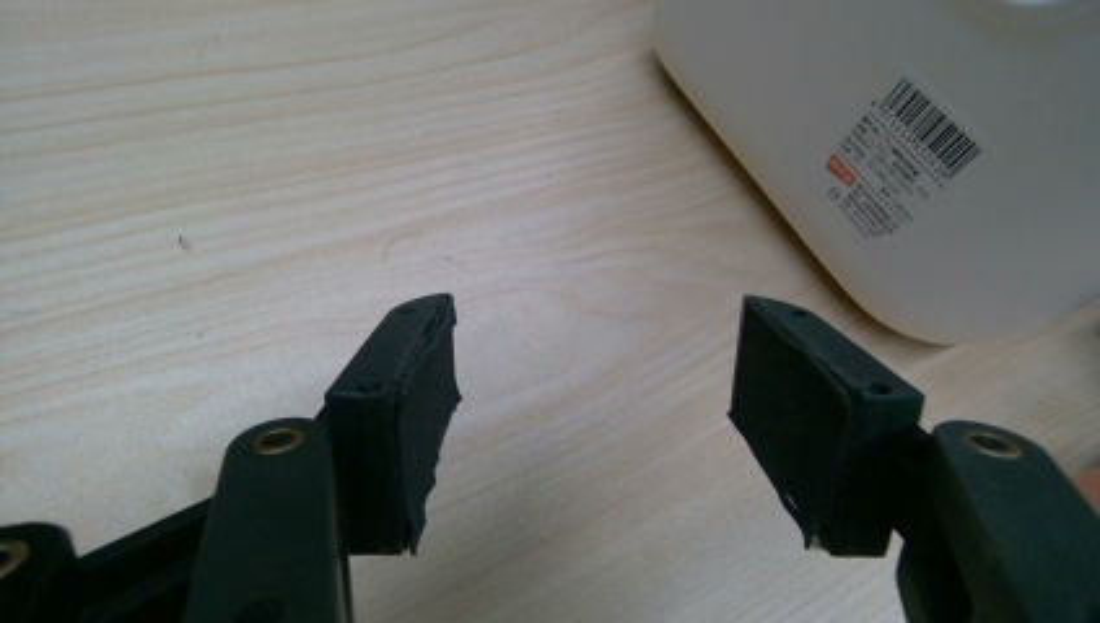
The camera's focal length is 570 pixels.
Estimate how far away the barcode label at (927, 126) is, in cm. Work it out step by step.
Actual span ≈ 2.3 cm
Edge pixels: (891, 91), (965, 164)
Span in the image = √((965 - 891)² + (164 - 91)²) = 104 px
Depth = focal length × actual span / span in the image = 570 × 2.3 / 104 = 12.6 cm
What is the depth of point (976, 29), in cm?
11.2
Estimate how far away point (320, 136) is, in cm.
17.7
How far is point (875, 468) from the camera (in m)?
0.07
